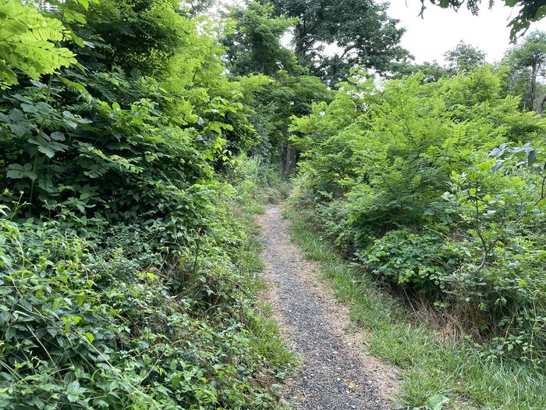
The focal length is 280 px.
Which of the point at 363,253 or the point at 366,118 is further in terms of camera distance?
the point at 366,118

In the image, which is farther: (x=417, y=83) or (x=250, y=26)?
(x=250, y=26)

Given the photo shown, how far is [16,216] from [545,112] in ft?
63.4

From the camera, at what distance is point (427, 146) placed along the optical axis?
5004 millimetres

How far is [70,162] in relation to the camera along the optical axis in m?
2.64

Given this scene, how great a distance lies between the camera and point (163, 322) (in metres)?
2.25

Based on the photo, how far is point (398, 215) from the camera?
5199 millimetres

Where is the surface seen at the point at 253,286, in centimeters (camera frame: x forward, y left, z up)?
(455, 31, -133)

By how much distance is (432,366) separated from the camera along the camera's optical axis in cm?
312

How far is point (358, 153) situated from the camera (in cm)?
629

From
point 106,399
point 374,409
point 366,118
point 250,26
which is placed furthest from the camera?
point 250,26

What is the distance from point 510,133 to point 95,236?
432 inches

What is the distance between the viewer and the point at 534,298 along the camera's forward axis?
10.9ft

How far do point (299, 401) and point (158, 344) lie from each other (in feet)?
5.13

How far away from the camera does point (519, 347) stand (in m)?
3.21

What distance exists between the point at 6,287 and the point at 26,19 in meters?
1.33

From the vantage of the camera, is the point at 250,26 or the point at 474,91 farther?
the point at 250,26

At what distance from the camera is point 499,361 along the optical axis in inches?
124

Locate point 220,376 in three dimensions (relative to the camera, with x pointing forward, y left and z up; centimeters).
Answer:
(224, 43, -139)

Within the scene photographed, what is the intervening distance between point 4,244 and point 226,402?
1.89 metres

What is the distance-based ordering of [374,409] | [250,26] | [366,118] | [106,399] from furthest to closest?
[250,26] → [366,118] → [374,409] → [106,399]

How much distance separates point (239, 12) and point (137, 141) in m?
13.3

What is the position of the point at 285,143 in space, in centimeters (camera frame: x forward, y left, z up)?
(1944, -85, 433)
